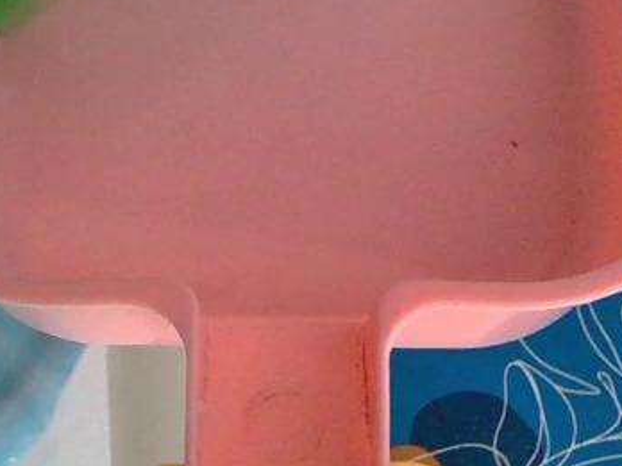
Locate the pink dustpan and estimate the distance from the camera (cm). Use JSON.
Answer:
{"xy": [294, 116], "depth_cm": 14.5}

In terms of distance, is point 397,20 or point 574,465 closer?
point 397,20

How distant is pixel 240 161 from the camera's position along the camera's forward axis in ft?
0.464

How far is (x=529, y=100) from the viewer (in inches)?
5.86

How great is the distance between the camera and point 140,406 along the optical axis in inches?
27.37

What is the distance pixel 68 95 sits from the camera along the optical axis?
0.143 metres

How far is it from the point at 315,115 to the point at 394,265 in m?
0.035

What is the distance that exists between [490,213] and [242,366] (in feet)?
0.231

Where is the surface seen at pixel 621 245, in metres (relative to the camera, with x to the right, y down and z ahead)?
(0.055, 0.002, 0.126)

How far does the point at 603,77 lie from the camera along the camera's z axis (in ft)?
0.479

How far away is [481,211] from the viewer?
0.461 ft

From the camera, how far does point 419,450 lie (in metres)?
0.612

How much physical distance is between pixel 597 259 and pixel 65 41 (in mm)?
115

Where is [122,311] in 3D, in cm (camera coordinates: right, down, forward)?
(-2.6, 1.1, 9.5)

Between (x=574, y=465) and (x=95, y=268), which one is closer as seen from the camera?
(x=95, y=268)

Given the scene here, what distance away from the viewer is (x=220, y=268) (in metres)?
0.135

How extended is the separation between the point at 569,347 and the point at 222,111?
0.504m
